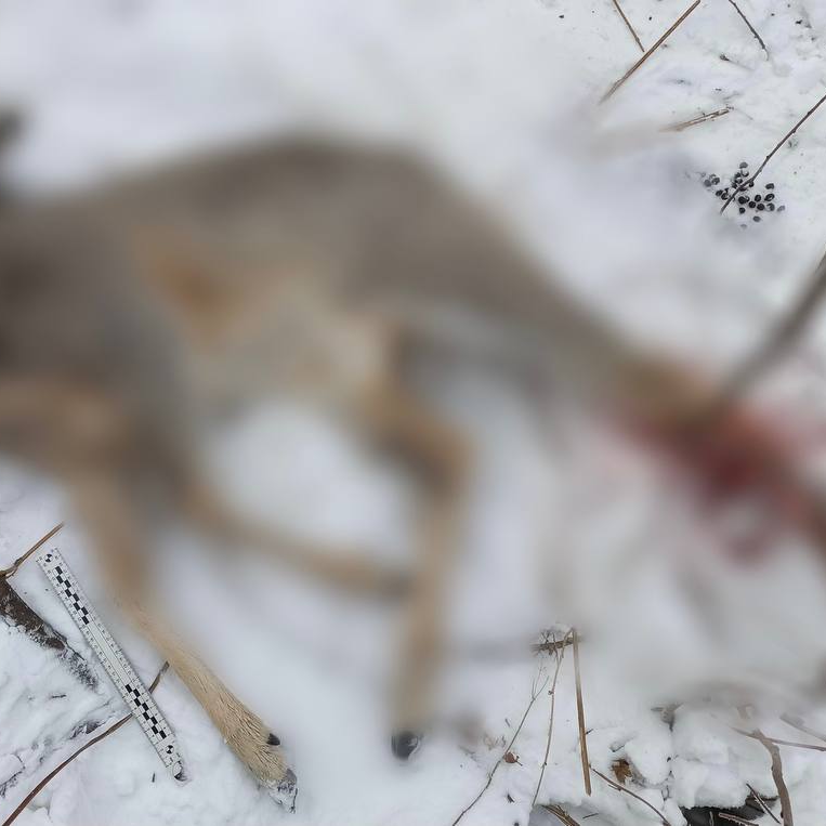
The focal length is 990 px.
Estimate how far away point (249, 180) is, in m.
0.884
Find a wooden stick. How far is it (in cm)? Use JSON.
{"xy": [809, 117], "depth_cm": 109.8}
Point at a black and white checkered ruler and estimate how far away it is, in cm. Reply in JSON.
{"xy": [113, 661], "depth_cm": 120.2}
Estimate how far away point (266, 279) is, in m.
0.871
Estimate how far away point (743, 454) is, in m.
0.898
